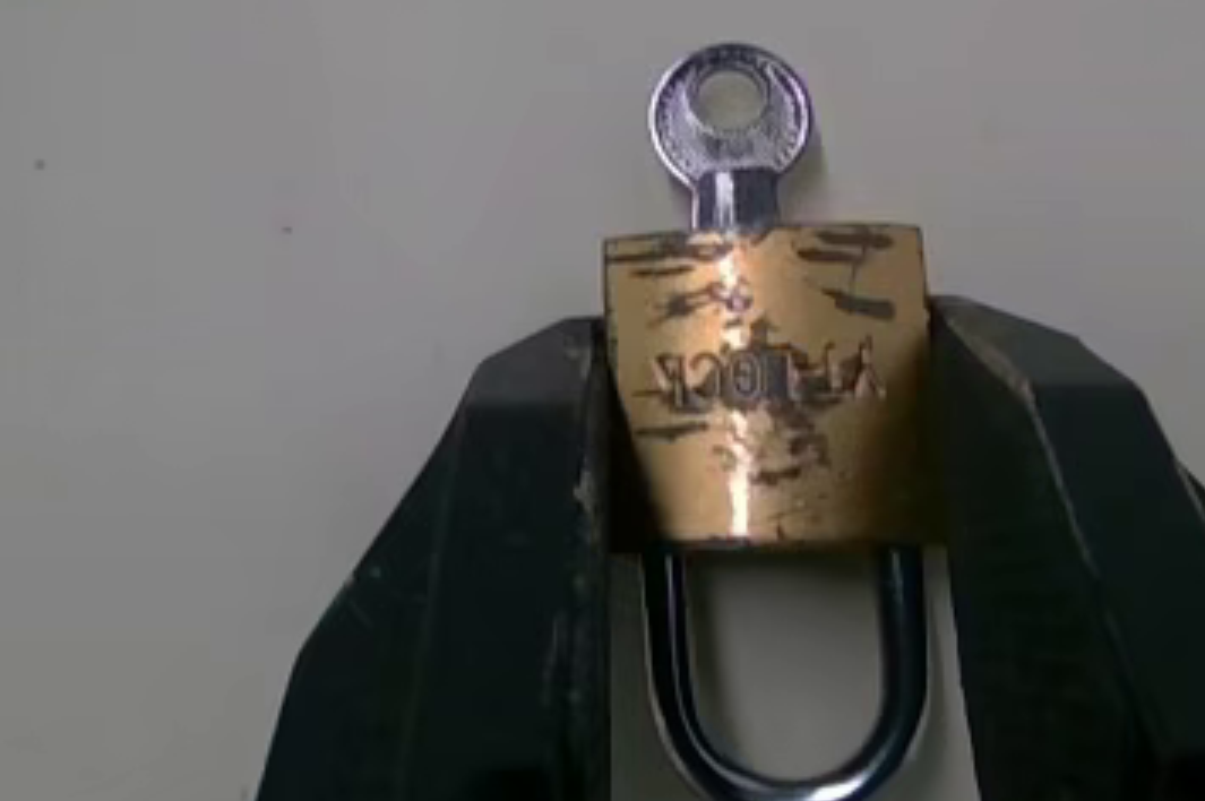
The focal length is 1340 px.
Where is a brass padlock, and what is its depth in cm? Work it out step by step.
Pixel: (768, 344)
Opposite edges: (632, 443), (920, 422)
Size in the image = √((920 − 632)² + (443 − 422)²) = 289 px
Real size ≈ 2.0 cm
Depth = focal length × real size / size in the image = 1340 × 2.0 / 289 = 9.3 cm
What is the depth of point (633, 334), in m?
0.100
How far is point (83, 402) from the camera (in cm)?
10.7
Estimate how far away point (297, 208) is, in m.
0.111
